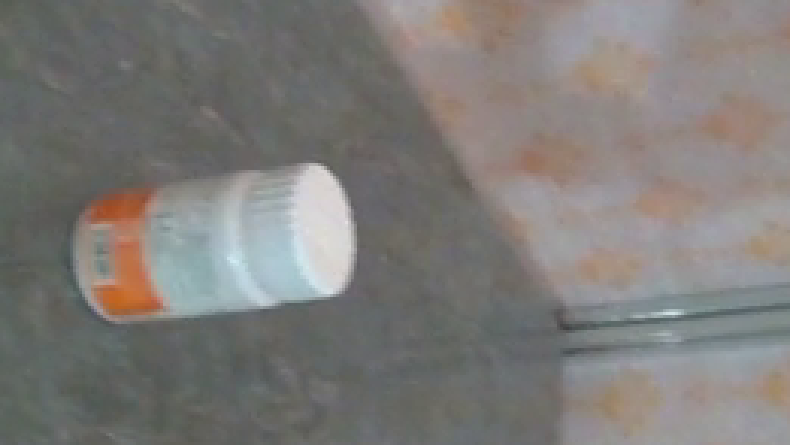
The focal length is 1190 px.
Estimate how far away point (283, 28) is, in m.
0.55
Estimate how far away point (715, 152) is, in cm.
77.3
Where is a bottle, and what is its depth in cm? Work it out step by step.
Location: (249, 237)
Edges: (73, 269), (351, 224)
Size in pixels = √((351 - 73)² + (269 - 224)²) = 282 px
Physical size ≈ 9.0 cm
Depth = focal length · physical size / size in pixels = 1190 · 9.0 / 282 = 38.0 cm
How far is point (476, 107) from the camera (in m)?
0.76
